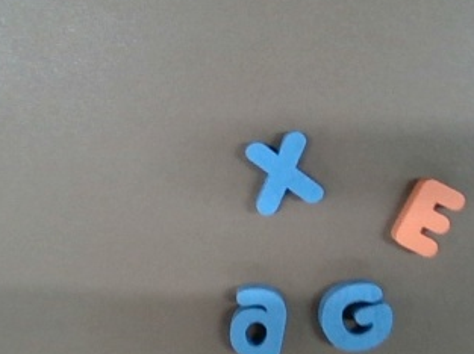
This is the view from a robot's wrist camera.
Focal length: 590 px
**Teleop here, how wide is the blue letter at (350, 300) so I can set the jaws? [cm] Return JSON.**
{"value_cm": 3.2}

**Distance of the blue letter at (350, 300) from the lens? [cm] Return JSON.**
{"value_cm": 26.3}

